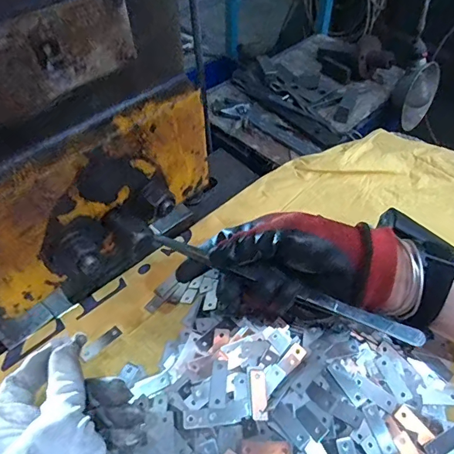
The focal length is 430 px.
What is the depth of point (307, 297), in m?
0.322
